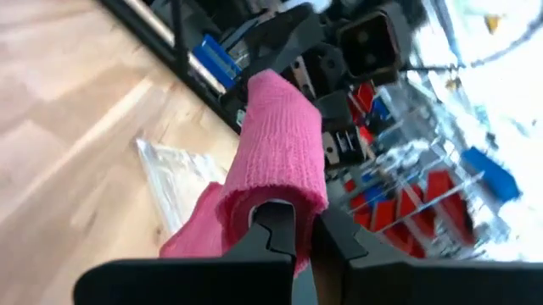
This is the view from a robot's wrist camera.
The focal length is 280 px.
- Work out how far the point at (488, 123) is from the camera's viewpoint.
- 3.83 m
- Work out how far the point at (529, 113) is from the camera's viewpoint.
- 3.38 m
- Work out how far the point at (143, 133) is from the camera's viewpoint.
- 0.40 m
